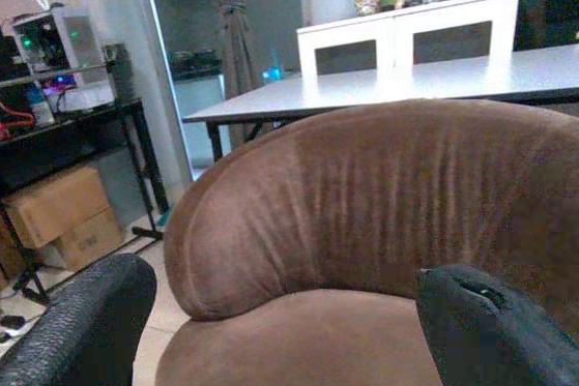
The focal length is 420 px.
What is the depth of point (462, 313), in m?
0.080
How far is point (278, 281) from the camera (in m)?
0.926
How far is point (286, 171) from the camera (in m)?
0.893
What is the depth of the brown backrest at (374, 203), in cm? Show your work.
True size: about 38.7 cm
Opposite edges: (372, 291), (377, 106)
Size in the image = sqrt((377 - 372)^2 + (291 - 106)^2) = 185 px
Distance from the camera = focal length * true size / size in the image = 420 * 38.7 / 185 = 87.9 cm
